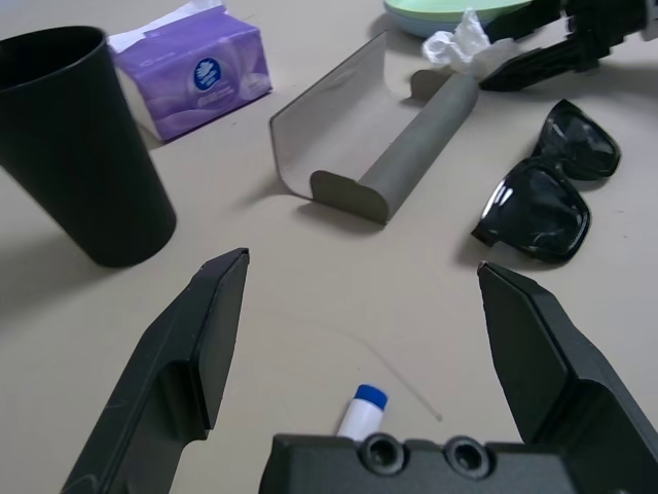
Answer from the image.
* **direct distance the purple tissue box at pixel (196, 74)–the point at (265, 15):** 281 mm
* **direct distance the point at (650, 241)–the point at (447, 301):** 121 mm
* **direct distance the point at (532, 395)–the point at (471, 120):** 277 mm
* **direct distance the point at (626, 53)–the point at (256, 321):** 410 mm
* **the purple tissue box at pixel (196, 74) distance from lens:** 336 mm
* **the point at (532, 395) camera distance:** 91 mm
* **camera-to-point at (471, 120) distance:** 322 mm
